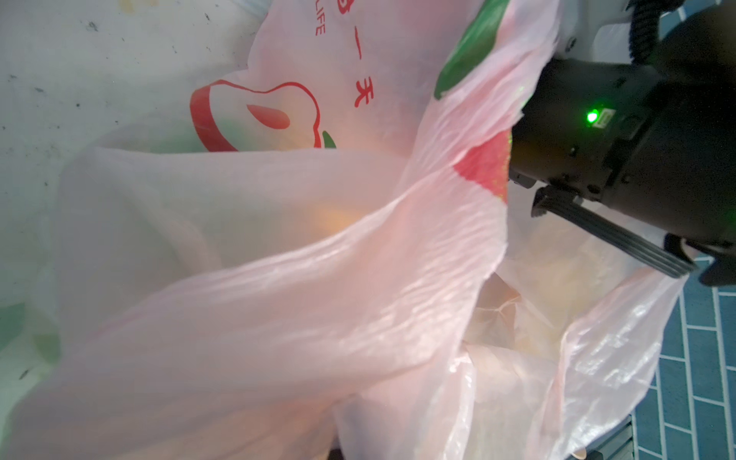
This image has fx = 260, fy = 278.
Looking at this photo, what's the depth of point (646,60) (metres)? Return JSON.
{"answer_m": 0.108}

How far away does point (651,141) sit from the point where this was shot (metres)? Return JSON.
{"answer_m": 0.093}

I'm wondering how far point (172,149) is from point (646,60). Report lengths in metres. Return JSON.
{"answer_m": 0.238}

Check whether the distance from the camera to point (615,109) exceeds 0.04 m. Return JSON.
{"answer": true}

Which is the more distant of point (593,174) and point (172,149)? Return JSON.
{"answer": "point (172,149)"}

